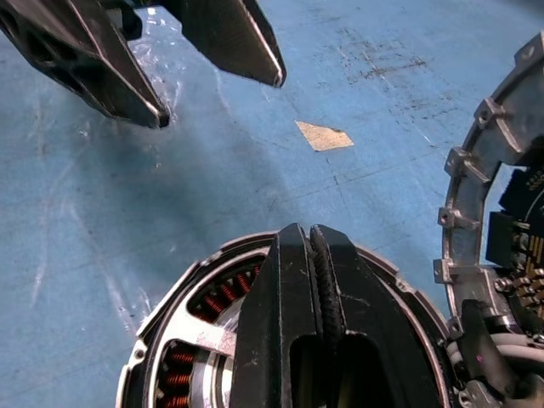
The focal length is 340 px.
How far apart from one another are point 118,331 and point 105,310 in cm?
1.1

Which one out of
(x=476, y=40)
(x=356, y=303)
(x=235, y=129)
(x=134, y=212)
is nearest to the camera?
(x=356, y=303)

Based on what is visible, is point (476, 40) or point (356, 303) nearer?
point (356, 303)

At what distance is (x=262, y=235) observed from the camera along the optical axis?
4.41 inches

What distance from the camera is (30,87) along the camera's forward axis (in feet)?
0.70

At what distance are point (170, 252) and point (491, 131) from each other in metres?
0.12

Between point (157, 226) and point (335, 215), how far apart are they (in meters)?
0.08

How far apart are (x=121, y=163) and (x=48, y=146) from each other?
4.4 centimetres

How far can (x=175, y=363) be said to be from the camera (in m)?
0.10

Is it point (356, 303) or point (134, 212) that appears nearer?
point (356, 303)

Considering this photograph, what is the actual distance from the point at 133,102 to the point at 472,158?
3.77 inches

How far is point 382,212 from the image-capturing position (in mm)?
165

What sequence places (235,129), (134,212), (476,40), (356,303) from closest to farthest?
(356,303) < (134,212) < (235,129) < (476,40)

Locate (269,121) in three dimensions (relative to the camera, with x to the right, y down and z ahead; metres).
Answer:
(0.001, -0.051, 0.203)

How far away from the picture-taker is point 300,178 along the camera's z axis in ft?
0.58

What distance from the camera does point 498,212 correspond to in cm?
9.4

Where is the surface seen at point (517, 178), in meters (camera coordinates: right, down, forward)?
(0.066, -0.007, 0.088)

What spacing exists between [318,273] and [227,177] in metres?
0.11

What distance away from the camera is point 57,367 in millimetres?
116

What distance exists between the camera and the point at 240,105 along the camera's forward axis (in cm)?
21.1

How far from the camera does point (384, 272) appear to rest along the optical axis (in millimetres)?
106

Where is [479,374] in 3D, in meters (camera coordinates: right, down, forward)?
(0.055, 0.044, 0.086)
